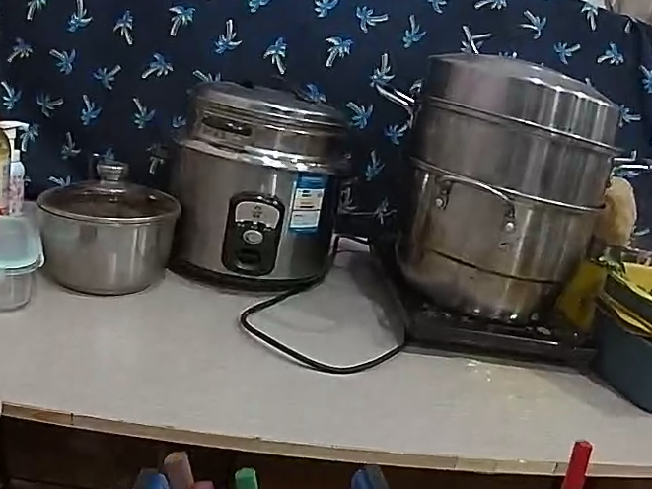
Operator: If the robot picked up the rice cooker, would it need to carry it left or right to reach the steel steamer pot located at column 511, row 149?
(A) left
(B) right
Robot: (B)
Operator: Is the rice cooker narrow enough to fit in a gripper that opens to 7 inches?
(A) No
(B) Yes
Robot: (A)
